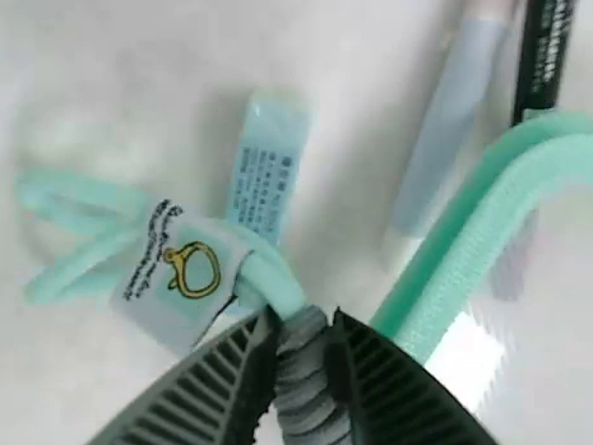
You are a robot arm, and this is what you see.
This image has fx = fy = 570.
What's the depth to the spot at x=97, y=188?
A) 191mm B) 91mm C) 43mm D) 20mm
A)
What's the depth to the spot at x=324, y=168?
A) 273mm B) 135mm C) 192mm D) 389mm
C)
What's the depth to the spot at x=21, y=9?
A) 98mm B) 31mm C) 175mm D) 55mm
C)
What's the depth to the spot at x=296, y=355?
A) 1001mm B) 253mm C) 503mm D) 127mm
D)
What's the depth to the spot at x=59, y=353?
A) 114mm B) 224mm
B)
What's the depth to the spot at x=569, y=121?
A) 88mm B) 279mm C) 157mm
C)
